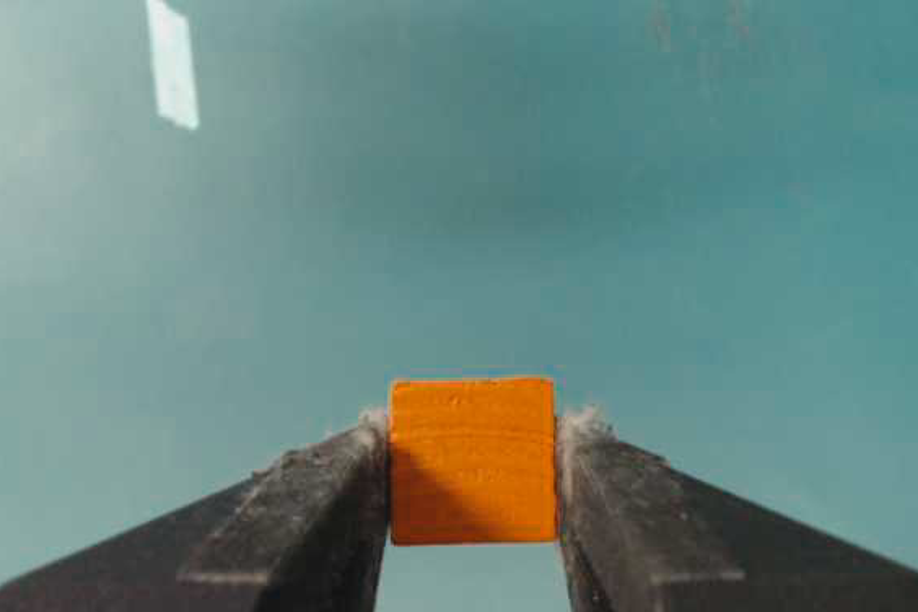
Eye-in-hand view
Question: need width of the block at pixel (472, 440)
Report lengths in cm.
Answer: 2.1

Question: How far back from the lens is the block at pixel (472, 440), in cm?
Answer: 13.7

